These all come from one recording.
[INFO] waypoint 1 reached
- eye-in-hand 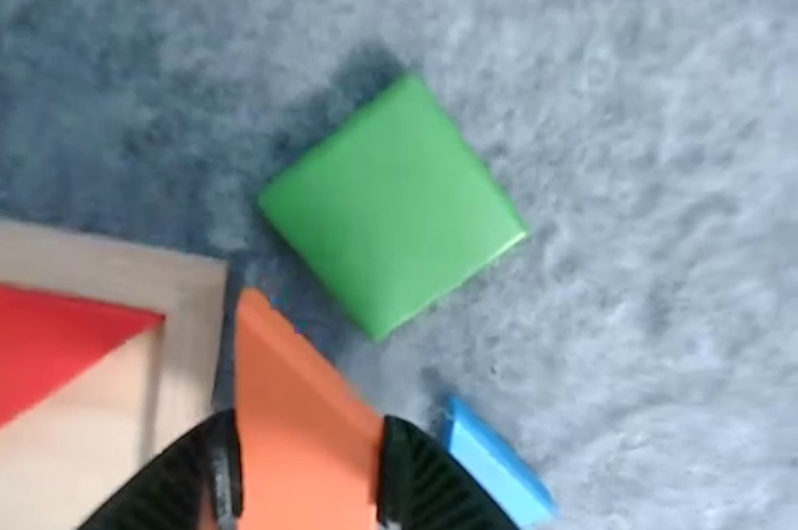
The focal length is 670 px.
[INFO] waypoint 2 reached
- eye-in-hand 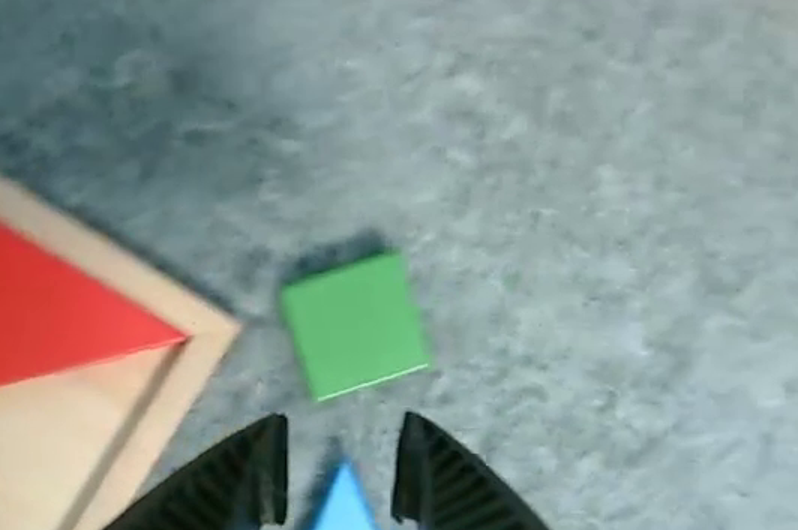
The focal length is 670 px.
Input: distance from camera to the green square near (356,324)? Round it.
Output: About 19 cm
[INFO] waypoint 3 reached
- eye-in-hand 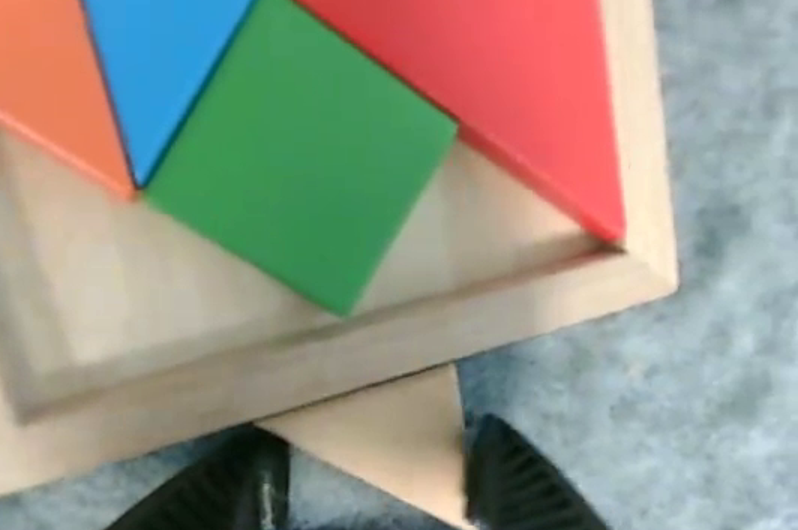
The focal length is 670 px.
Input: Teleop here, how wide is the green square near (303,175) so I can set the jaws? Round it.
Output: About 3 cm
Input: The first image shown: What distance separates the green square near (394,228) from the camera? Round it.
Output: About 12 cm
